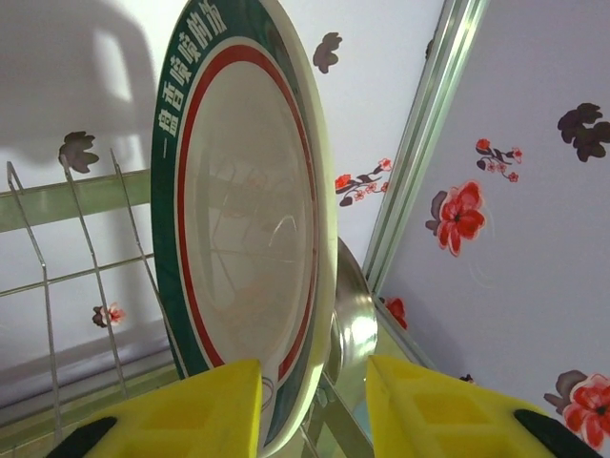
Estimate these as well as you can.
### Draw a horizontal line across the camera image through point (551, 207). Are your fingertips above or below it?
below

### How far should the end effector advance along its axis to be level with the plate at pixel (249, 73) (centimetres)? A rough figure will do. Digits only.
9

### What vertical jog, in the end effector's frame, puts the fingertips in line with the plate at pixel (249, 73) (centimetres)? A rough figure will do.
7 up

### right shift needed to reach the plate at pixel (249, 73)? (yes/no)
no

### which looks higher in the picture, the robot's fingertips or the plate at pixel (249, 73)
the plate at pixel (249, 73)

